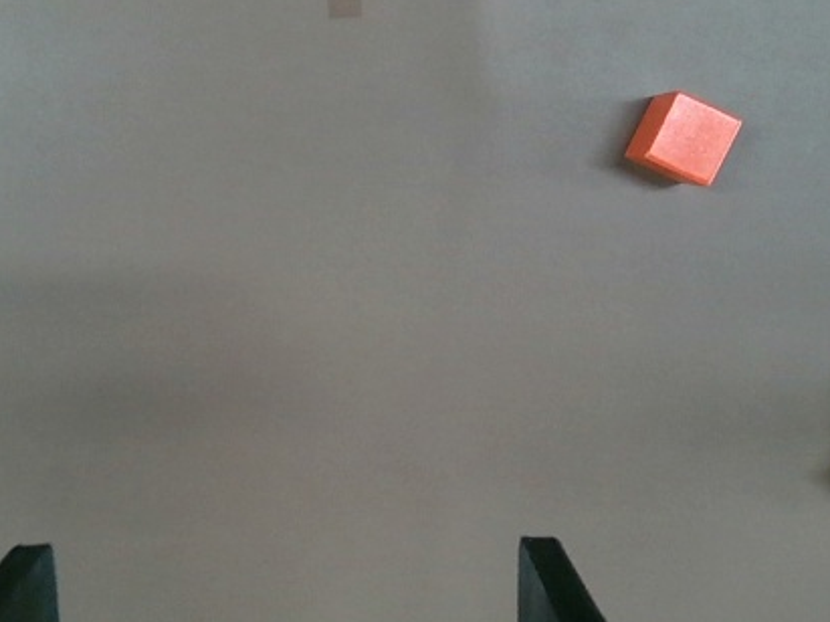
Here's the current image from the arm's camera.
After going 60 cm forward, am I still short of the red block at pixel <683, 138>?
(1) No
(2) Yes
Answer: (1) No
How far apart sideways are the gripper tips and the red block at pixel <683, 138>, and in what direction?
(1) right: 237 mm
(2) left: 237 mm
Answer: (1) right: 237 mm
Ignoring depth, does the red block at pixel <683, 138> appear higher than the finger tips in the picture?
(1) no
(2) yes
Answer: (2) yes
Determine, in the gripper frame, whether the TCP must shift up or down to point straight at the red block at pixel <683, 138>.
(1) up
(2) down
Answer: (1) up
